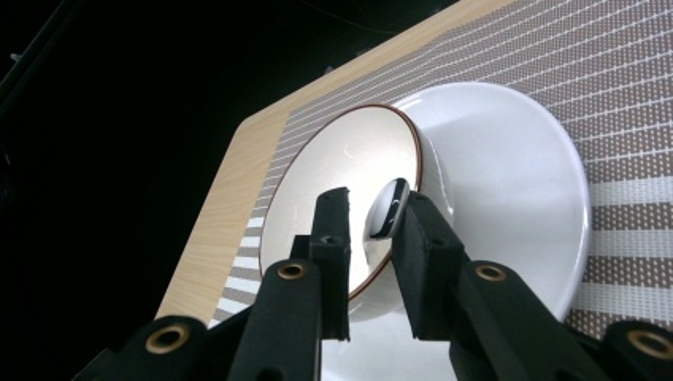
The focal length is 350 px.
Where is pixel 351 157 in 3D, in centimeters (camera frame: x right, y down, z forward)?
(0.9, -1.9, 20.5)

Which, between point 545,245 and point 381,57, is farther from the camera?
point 381,57

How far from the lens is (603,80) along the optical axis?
0.173m

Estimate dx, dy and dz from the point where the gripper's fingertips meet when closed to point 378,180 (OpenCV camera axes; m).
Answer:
(0.015, -0.012, 0.080)

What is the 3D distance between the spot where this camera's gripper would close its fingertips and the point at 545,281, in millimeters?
89

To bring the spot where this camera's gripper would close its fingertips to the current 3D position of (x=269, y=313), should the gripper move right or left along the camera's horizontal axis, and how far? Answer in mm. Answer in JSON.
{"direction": "left", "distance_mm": 20}

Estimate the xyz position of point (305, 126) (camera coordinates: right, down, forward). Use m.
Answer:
(-0.035, -0.075, 0.404)

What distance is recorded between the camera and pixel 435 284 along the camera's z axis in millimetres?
75

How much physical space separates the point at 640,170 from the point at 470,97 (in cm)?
9.6

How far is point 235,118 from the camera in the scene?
124.3 centimetres

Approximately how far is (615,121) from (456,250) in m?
0.144

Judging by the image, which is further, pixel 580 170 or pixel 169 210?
pixel 169 210

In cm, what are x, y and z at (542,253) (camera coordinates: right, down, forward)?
(9.0, 2.8, 15.0)

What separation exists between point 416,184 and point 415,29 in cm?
24.4

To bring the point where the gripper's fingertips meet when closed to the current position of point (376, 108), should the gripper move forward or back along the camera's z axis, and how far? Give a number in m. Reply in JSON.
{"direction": "forward", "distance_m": 0.071}

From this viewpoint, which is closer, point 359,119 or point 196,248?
point 359,119

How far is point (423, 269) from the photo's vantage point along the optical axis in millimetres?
75

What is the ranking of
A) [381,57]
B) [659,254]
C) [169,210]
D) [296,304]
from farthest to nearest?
[169,210], [381,57], [659,254], [296,304]

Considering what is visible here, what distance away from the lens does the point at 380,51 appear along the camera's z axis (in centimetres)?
35.6

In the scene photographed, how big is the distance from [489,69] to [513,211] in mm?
113

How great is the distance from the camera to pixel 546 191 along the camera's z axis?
0.161 meters

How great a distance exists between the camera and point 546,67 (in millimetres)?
201

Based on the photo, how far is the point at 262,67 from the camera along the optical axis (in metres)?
1.338

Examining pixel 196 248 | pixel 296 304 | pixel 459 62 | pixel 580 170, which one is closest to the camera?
pixel 296 304

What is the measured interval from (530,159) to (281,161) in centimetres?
28.6

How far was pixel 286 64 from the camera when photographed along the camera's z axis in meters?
1.415
